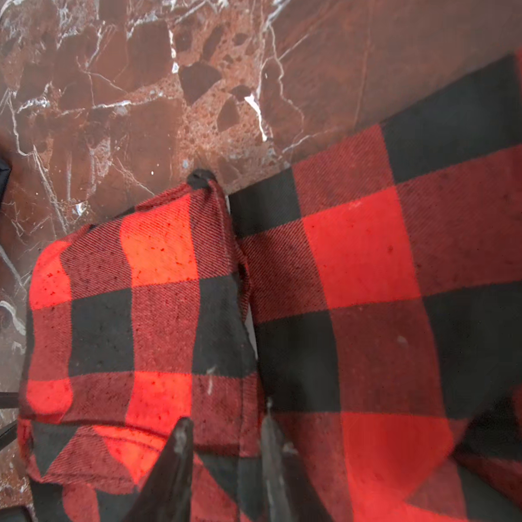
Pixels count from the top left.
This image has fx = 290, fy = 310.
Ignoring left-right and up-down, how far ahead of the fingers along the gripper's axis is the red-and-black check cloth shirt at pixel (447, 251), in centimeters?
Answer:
3.1
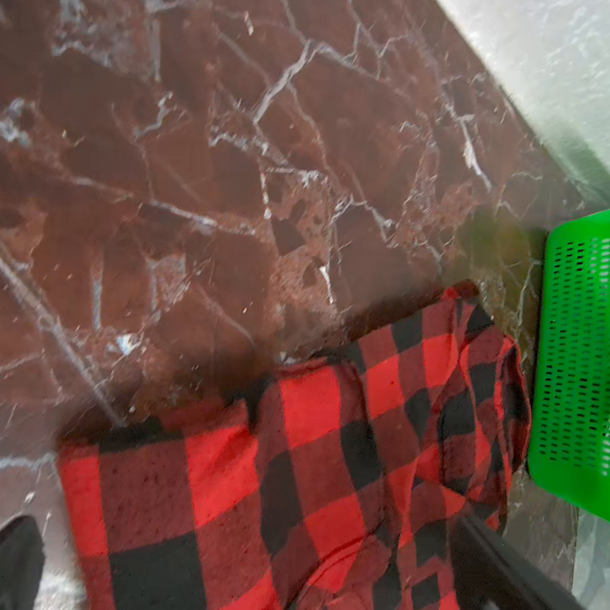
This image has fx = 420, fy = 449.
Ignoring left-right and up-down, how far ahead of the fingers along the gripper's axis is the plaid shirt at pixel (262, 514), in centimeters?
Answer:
8.8
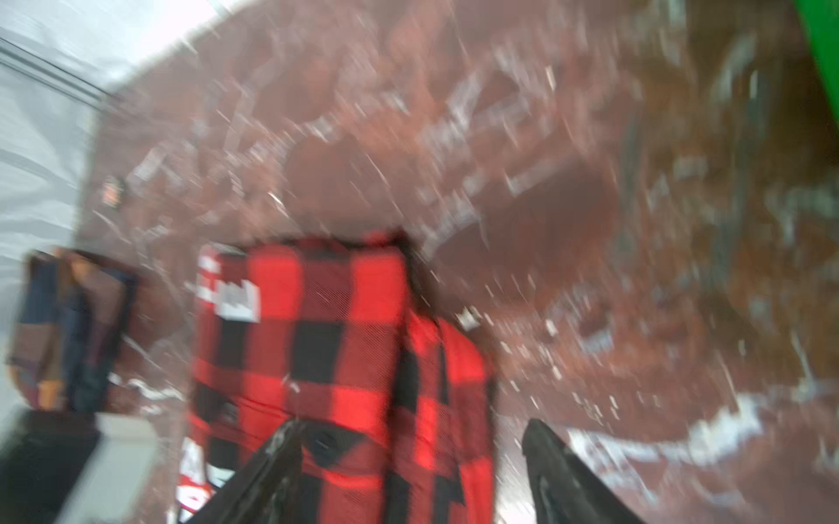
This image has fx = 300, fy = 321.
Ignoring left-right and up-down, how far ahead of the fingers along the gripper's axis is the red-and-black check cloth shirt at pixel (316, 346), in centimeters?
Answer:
9.0
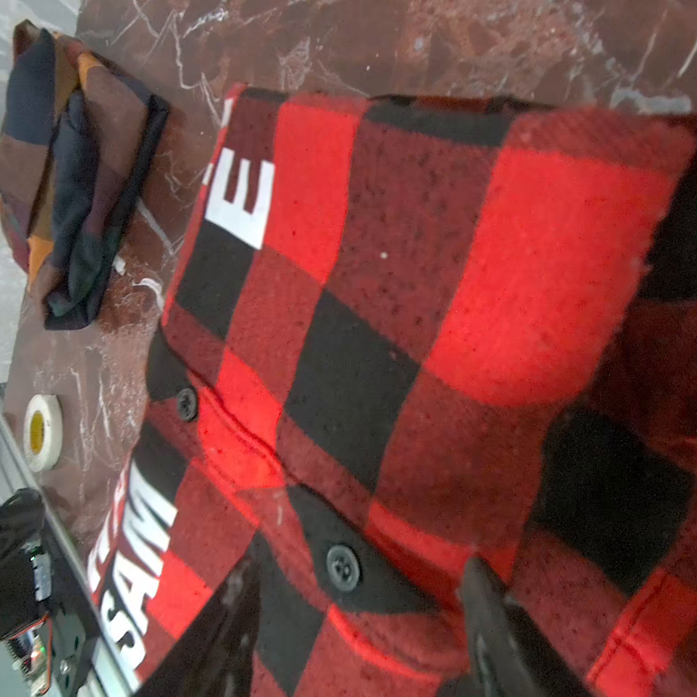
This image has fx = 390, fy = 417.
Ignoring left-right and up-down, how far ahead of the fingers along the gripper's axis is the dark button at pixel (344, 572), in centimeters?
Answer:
1.2
